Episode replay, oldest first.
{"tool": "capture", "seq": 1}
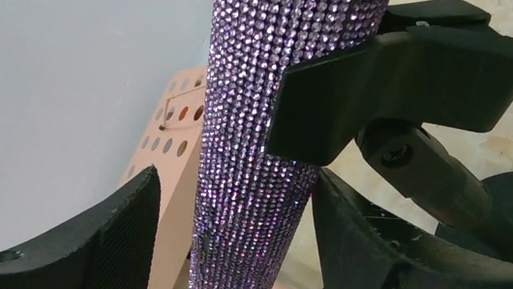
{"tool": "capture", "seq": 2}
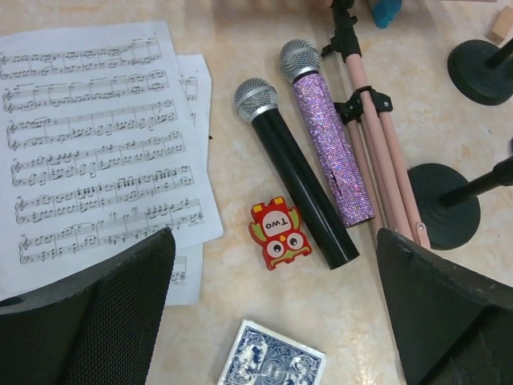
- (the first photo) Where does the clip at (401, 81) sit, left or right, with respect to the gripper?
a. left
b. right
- b.
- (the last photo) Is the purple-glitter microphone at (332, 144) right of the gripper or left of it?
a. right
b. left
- a.
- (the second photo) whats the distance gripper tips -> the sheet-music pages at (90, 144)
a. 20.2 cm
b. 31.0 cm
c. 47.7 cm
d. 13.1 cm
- b.
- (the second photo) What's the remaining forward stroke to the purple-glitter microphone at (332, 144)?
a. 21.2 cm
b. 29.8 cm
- a.
